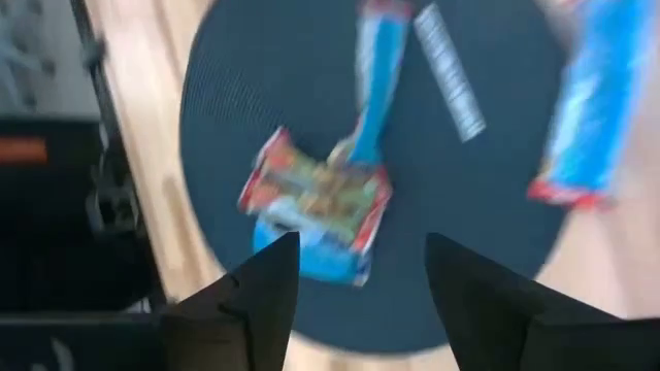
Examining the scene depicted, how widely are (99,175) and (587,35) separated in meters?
0.498

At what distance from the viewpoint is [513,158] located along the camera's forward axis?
22.8 cm

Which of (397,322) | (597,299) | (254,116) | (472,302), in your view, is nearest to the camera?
(472,302)

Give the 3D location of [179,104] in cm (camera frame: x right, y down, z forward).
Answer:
(-17.1, -9.5, 37.9)

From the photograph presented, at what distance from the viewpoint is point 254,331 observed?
63 millimetres

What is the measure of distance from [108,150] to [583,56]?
0.509 meters

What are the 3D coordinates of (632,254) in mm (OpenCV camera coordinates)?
(187, 41, 205)

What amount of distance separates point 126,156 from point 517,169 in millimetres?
454

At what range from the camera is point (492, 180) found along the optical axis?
237 millimetres

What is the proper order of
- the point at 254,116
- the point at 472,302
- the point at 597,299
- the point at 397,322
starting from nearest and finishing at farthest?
the point at 472,302 → the point at 597,299 → the point at 397,322 → the point at 254,116

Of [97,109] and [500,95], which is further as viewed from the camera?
[97,109]

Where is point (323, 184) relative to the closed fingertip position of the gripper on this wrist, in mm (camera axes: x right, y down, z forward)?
(-17, -21, 162)

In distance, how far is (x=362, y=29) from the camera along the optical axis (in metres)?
0.245

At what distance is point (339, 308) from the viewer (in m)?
0.311

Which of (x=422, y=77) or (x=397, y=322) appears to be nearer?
(x=422, y=77)

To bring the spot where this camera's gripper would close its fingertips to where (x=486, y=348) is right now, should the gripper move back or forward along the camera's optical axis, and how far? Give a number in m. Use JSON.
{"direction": "back", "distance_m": 0.038}

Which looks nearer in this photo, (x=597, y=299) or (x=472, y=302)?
(x=472, y=302)

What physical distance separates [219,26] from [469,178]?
0.918ft

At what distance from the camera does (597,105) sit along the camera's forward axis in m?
0.190

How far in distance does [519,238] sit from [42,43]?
2.829 m

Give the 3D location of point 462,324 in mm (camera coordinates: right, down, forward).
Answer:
(32, 33, 81)

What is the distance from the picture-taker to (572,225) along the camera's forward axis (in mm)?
218

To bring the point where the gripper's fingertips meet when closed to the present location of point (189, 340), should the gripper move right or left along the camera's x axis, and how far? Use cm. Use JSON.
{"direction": "left", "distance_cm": 2.8}

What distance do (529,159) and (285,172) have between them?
18.6 centimetres

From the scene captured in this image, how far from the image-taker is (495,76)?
0.227 meters

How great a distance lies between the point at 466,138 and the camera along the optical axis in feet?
0.790

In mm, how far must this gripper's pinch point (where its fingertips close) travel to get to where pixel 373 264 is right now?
187
